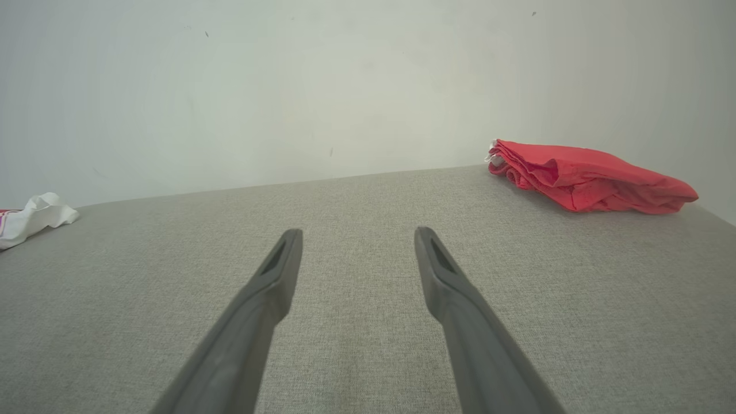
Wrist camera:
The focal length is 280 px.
Of the surface at column 94, row 398 and the surface at column 100, row 310, which lies nearer to the camera? The surface at column 94, row 398.
The surface at column 279, row 44 and the surface at column 510, row 306: which is further from the camera? The surface at column 279, row 44.
Which is the far one, the surface at column 627, row 236 or the surface at column 655, row 144? The surface at column 655, row 144.
I need to know if the surface at column 503, row 207 is closer than 5 in to the camera. Answer yes or no. No.
